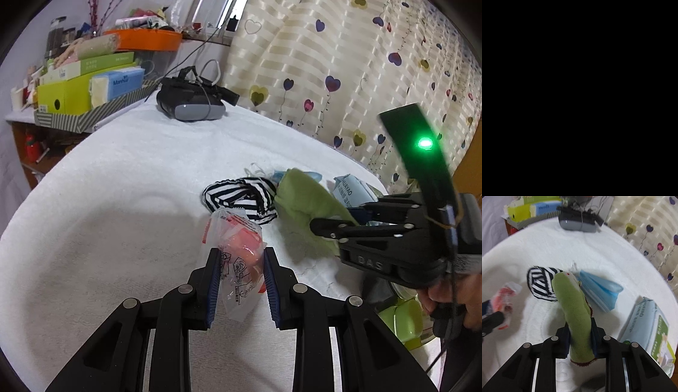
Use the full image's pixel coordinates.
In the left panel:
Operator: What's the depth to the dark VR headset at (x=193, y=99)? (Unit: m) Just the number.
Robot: 0.300
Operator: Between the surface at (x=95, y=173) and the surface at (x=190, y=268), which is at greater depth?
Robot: surface at (x=95, y=173)
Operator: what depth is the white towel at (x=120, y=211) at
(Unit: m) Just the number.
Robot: 0.156
